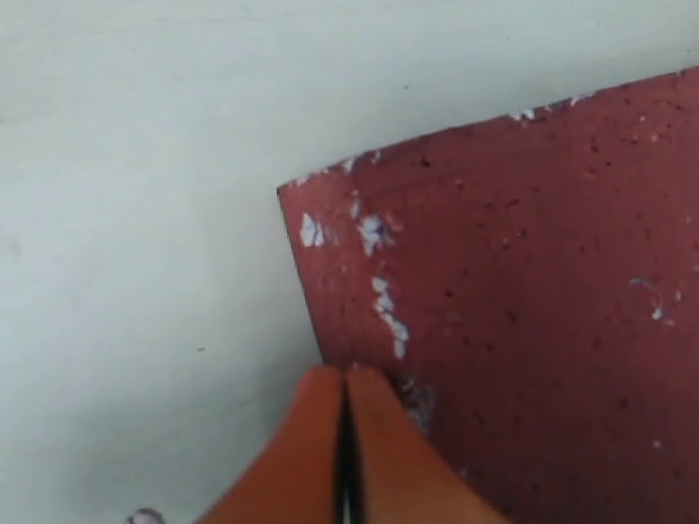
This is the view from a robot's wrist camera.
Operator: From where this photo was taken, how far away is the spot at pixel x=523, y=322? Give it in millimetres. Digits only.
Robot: 116
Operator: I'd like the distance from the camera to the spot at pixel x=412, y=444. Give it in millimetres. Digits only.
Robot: 87
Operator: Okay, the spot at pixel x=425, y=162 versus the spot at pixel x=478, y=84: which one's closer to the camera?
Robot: spot at pixel x=425, y=162
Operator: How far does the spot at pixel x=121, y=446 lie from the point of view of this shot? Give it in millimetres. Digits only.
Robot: 141
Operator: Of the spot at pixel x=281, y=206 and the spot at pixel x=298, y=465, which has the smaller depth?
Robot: spot at pixel x=298, y=465
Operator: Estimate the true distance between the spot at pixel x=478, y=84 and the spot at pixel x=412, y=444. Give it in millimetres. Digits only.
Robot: 118
